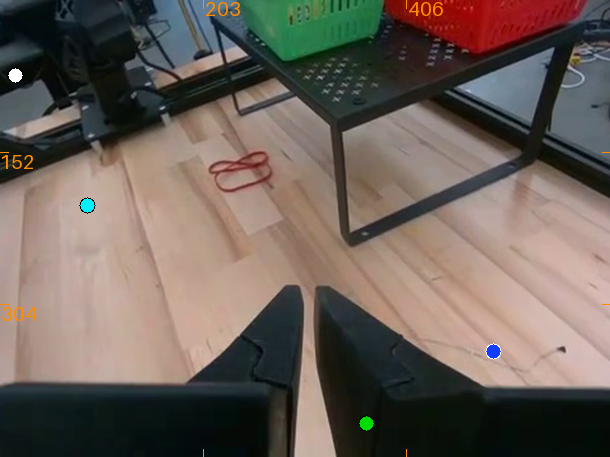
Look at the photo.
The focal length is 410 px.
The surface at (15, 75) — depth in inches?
Looks like 30.0 inches.
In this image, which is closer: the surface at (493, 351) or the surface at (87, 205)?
The surface at (493, 351).
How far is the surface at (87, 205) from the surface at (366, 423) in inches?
approx 19.7 inches
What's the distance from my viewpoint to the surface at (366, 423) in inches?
Roughly 2.8 inches.
